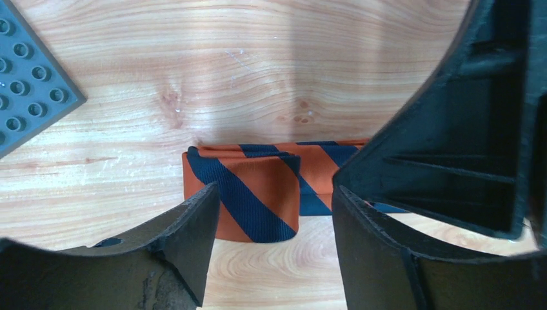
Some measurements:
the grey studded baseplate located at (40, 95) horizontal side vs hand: left
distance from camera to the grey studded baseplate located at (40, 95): 0.174 meters
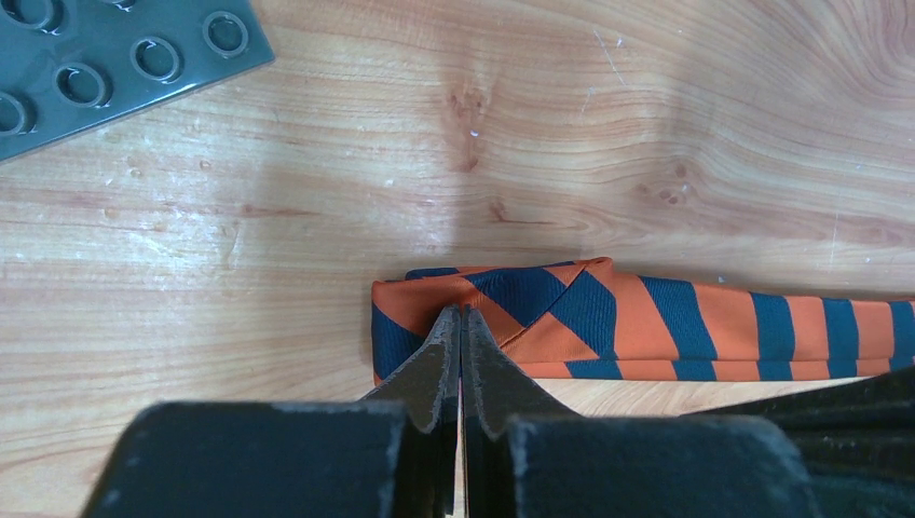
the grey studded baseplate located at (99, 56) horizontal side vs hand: left
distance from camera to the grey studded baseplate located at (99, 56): 0.101 meters
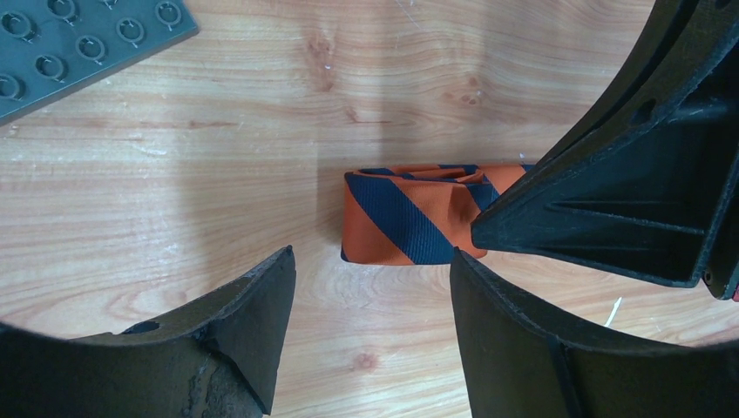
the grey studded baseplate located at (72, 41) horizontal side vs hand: left
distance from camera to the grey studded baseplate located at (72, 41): 0.144 meters
